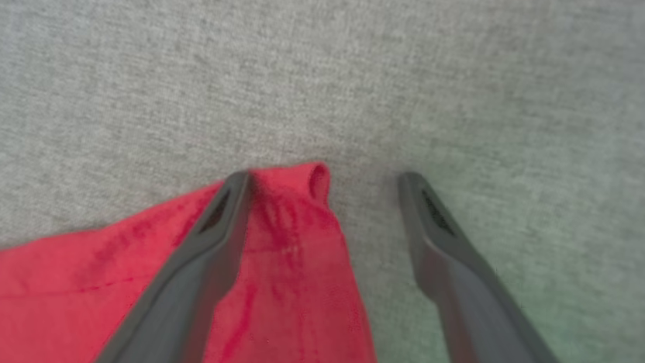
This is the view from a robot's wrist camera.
| which nearer point 132,188 vs point 440,91 | point 440,91 |
| camera depth of point 221,71 | 4.6 inches |
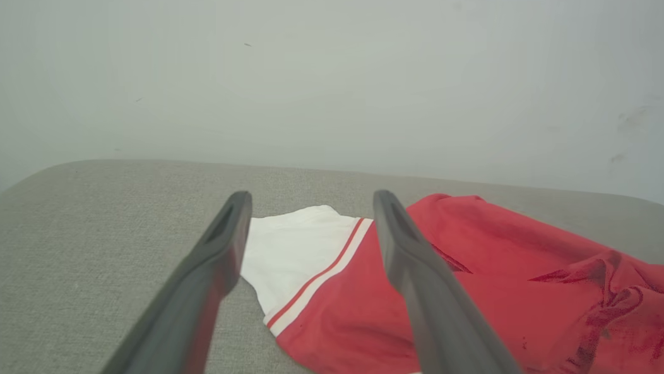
| which nearer point 53,28 vs point 466,246 | point 466,246 |
| camera depth of point 562,242 | 10.7 inches |
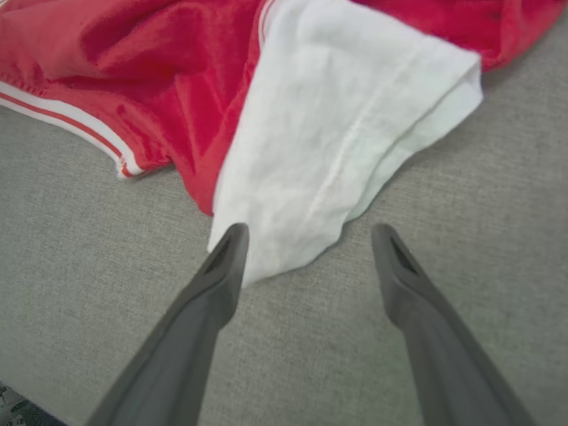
| which nearer point 362,154 vs point 149,146 | point 362,154 |
| camera depth of point 2,116 | 8.4 inches |
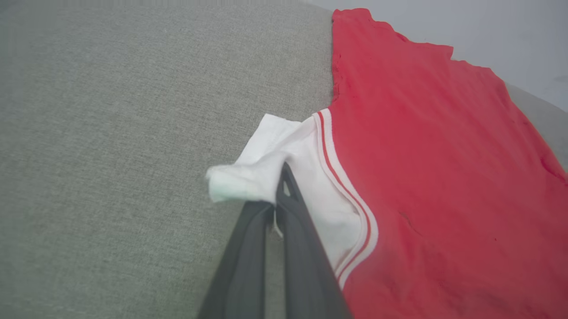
| which nearer point 217,227 vs point 93,26 | point 217,227 |
| camera depth of point 302,18 | 13.0 inches |
